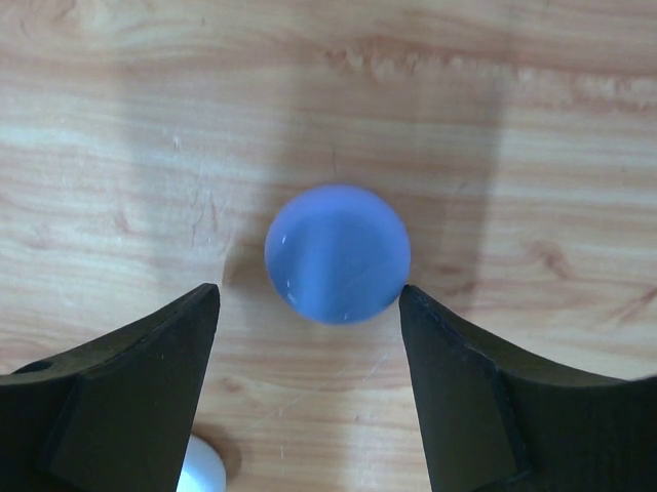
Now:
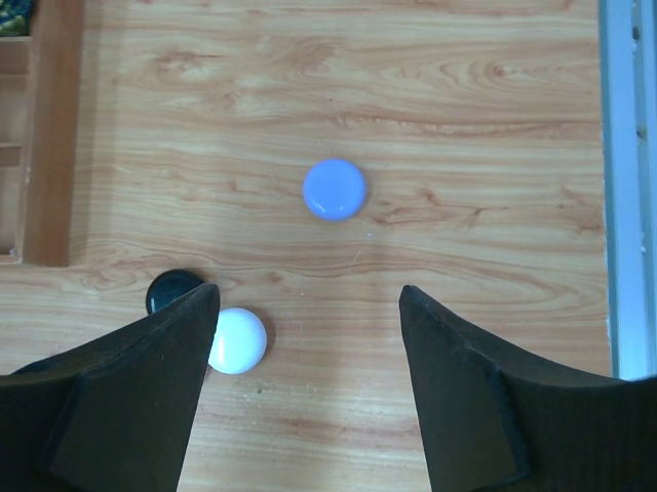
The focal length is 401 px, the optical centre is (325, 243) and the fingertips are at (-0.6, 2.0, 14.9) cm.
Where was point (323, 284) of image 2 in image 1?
[317, 400]
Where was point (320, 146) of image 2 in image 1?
[309, 133]
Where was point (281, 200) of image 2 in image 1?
[228, 255]
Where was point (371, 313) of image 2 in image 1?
[402, 443]
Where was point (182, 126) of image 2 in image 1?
out of view
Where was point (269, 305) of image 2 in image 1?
[226, 423]
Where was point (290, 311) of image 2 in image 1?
[260, 432]
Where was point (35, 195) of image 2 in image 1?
out of view
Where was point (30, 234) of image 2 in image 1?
out of view
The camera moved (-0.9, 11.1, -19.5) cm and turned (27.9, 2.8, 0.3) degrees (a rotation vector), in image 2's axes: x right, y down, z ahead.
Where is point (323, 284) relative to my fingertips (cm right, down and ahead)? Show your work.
Match in image 1: (317, 400)
Lens distortion: small
Without the rotation = (317, 400) rotated by (-27.9, -2.8, -0.3) degrees = (291, 710)
Shift in y = 710 - 284 = 426 px
Pixels from centre = 710 - 243 = 467 px
Depth = (focal length * move down - pixels from centre * move ahead) / shift = (401 * 11.1 - 467 * (-19.5)) / 426 = (4451.1 - (-9106.5)) / 426 = 13557.6 / 426 = 31.8 cm
Right of the camera = (x - centre x) * depth / focal length = (323 - 325) * 31.8 / 401 = -0.2 cm
Down from the camera = (y - centre y) * depth / focal length = (284 - 243) * 31.8 / 401 = 3.3 cm
From the fingertips = (right, down, depth) - fingertips = (-0.2, 3.3, 31.8) - (-0.6, 2.0, 14.9) = (0.4, 1.3, 16.9) cm
Would closing now pinch that exact spot? no
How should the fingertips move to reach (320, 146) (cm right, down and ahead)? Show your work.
Match in image 1: (309, 133)
Lens distortion: small
Without the rotation = (309, 133) rotated by (-27.9, -2.8, -0.3) degrees = (289, 332)
Shift in y = 332 - 146 = 186 px
Pixels from centre = 332 - 243 = 89 px
Depth = (focal length * move down - pixels from centre * move ahead) / shift = (401 * 11.1 - 89 * (-19.5)) / 186 = (4451.1 - (-1735.5)) / 186 = 6186.6 / 186 = 33.3 cm
Right of the camera = (x - centre x) * depth / focal length = (320 - 325) * 33.3 / 401 = -0.4 cm
Down from the camera = (y - centre y) * depth / focal length = (146 - 243) * 33.3 / 401 = -8.1 cm
From the fingertips = (right, down, depth) - fingertips = (-0.4, -8.1, 33.3) - (-0.6, 2.0, 14.9) = (0.2, -10.1, 18.4) cm
Would closing now pinch that exact spot? no
